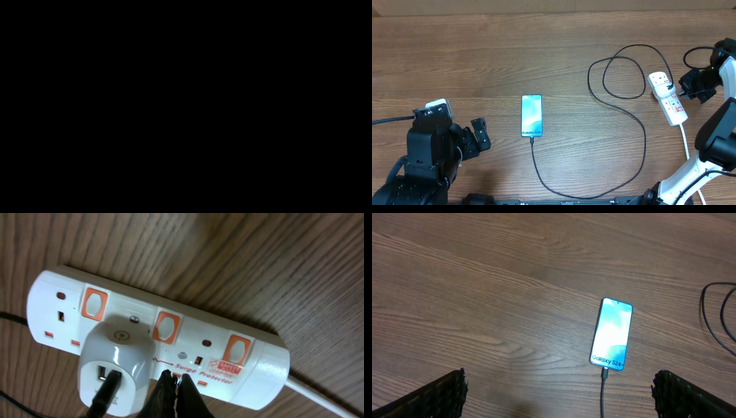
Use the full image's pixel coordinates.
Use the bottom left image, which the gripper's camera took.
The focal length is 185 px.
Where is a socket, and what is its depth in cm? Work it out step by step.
Position in the image: (196, 336)
Endpoints: (27, 295), (285, 381)
Size in pixels = sqrt((285 - 27)^2 + (381 - 295)^2) = 272 px
True size ≈ 20.0 cm
Depth = focal length * true size / size in pixels = 185 * 20.0 / 272 = 13.6 cm
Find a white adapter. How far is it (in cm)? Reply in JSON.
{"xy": [116, 364], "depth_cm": 10.5}
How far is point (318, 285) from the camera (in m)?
0.129
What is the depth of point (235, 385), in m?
0.148
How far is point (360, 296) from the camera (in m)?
0.130
